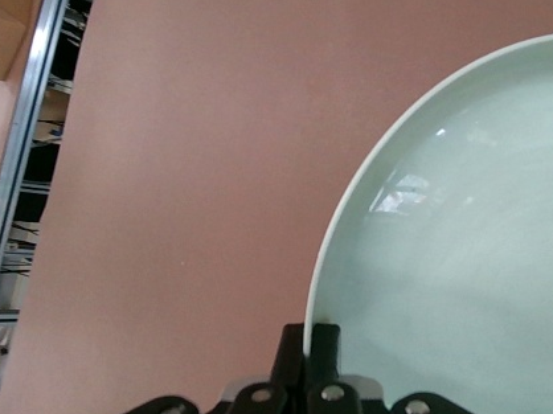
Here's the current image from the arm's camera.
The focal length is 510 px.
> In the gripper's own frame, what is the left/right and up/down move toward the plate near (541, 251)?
7.9 cm right; 2.8 cm up
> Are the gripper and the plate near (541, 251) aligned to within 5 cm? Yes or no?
No
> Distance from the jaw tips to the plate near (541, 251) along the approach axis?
1.7 cm
